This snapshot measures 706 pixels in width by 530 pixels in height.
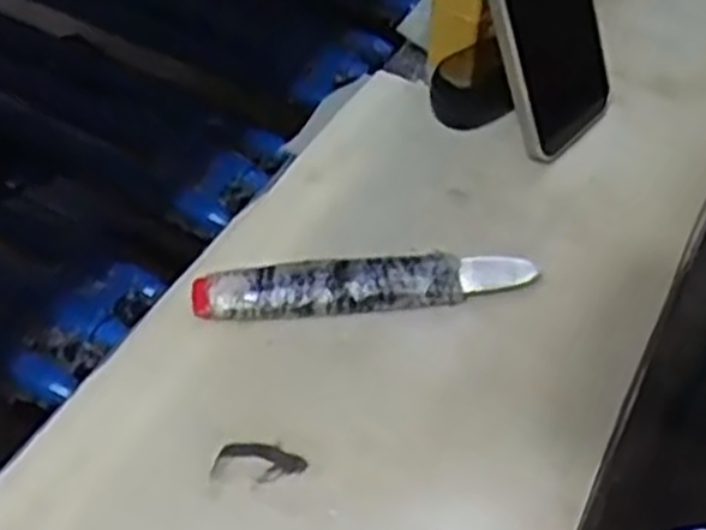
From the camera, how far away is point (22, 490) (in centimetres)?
39.8

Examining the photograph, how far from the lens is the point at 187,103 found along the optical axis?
2.165ft

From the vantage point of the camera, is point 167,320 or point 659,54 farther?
point 659,54

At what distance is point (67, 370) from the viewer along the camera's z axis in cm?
51.6

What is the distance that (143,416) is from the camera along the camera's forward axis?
0.417 m

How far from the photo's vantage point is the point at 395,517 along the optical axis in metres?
0.380

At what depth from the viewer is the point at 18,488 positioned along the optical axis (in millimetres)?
399

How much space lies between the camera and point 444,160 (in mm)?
520

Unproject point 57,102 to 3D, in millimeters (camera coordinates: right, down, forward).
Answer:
(-206, -114, 676)

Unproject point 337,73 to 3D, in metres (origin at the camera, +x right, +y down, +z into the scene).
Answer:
(-0.010, -0.140, 0.683)

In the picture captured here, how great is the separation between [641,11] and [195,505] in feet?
1.573

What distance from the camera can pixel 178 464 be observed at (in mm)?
400

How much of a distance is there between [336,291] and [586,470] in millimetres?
141

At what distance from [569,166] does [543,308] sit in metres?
0.111

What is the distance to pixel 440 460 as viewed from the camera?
1.302 feet

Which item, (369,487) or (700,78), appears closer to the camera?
(369,487)

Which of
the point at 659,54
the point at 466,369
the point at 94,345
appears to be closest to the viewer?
the point at 466,369

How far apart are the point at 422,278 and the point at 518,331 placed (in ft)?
0.174

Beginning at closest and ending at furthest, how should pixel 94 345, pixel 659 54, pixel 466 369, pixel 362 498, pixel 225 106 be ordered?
pixel 362 498 → pixel 466 369 → pixel 94 345 → pixel 659 54 → pixel 225 106

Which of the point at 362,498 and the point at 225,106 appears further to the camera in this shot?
the point at 225,106

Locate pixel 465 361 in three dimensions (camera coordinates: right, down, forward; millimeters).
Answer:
(53, 45, 434)

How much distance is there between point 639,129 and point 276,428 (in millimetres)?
300

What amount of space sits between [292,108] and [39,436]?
0.319 m
